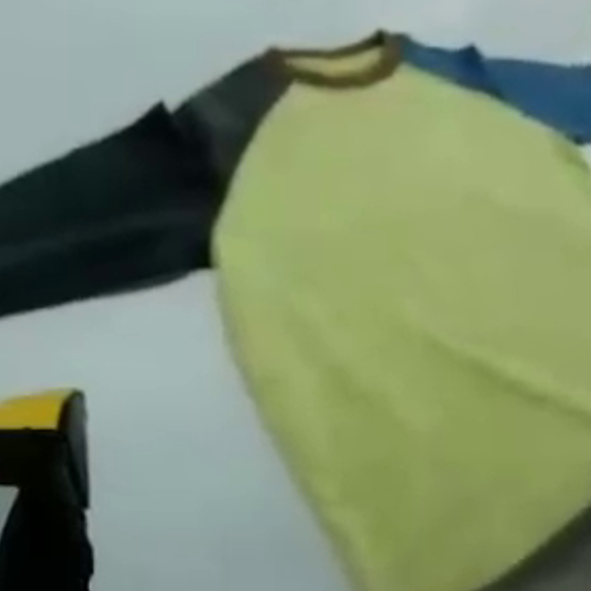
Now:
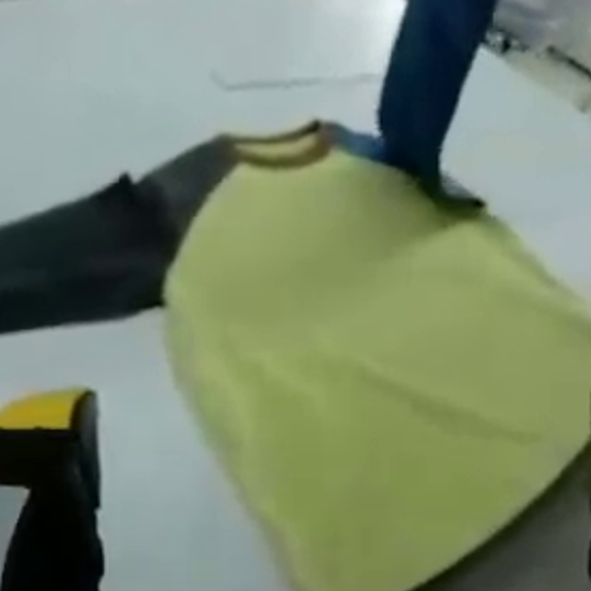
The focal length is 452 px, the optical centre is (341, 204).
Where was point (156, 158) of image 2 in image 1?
[196, 81]
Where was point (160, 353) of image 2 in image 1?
[212, 325]
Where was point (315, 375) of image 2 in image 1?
[384, 345]
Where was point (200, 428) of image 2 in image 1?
[257, 412]
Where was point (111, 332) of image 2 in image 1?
[152, 300]
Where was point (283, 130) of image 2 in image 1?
[343, 43]
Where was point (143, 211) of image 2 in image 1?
[184, 148]
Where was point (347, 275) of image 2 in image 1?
[419, 221]
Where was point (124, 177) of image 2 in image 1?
[159, 106]
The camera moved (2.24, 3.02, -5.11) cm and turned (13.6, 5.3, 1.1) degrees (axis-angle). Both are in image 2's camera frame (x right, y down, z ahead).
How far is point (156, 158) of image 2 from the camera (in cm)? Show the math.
Same point in image 1: (196, 81)
Lens distortion: too large to triangulate
Depth ≈ 43.4 cm
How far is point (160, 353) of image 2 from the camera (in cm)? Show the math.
Same point in image 1: (212, 325)
Lens distortion: too large to triangulate
Depth ≈ 27.4 cm
